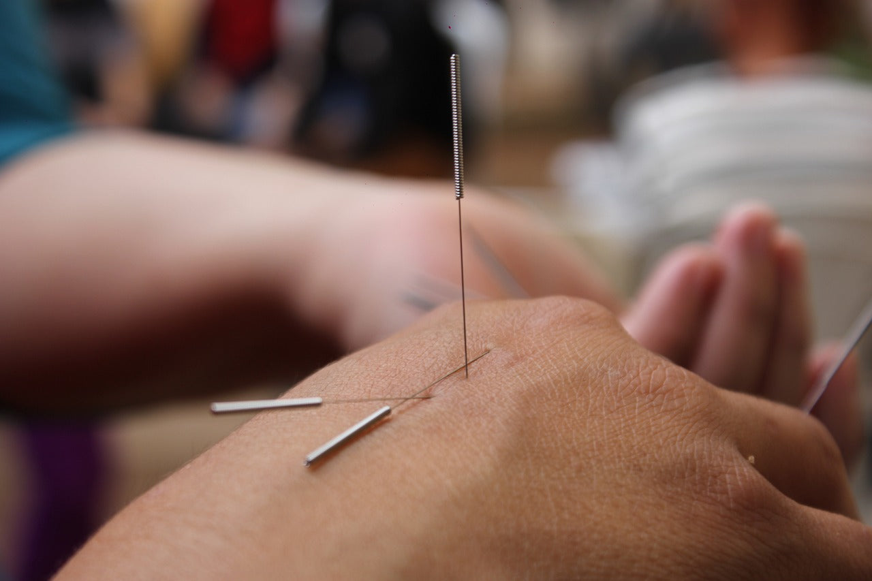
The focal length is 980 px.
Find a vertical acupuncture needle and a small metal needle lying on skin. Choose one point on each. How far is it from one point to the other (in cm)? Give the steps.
Vertical acupuncture needle: at (458, 171), depth ~ 14.4 cm
Small metal needle lying on skin: at (295, 404), depth ~ 13.3 cm
Difference in the image plane ~ 4.0 cm
Depth difference = 14.4 - 13.3 = 1.1 cm
Total distance = sqrt(difference in the image plane**2 + depth difference**2) = sqrt(4.0**2 + 1.1**2) = 4.1 cm
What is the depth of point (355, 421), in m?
0.129
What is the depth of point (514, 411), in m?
0.132
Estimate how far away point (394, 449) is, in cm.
12.5
